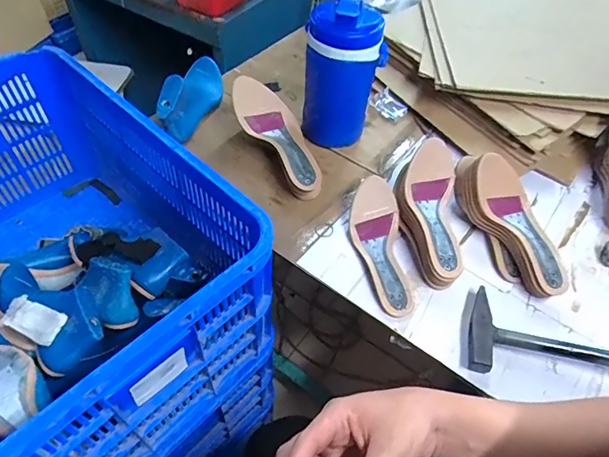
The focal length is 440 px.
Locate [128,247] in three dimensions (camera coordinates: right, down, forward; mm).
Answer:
(-279, 31, 699)

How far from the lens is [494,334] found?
1.973 feet

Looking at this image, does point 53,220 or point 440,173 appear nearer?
point 440,173

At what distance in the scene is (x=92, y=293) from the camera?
0.689 metres

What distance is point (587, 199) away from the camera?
2.637 feet

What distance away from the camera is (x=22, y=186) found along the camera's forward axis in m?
0.910

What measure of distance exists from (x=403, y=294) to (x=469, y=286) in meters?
0.120

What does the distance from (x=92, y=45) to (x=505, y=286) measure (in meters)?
1.463

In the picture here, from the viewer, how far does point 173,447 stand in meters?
0.695

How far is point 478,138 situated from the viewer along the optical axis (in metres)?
0.900

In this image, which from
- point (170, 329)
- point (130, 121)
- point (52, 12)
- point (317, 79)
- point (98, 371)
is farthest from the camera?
point (52, 12)

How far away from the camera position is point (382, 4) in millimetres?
1277

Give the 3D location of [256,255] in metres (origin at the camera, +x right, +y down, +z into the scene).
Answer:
(-0.057, 0.032, 0.524)

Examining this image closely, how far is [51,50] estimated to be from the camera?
76.3 centimetres

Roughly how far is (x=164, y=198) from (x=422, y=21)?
0.768m

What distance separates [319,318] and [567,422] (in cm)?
118.0

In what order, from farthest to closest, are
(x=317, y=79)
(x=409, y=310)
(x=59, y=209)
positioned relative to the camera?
(x=59, y=209) > (x=317, y=79) > (x=409, y=310)

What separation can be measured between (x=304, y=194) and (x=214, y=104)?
0.317 meters

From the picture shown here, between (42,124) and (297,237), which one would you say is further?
(42,124)

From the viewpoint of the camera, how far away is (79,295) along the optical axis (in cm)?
65.9

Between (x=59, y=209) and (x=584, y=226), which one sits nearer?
(x=584, y=226)

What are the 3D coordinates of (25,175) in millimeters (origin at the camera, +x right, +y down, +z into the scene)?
(-570, -107, 902)

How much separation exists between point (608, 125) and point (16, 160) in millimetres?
1135
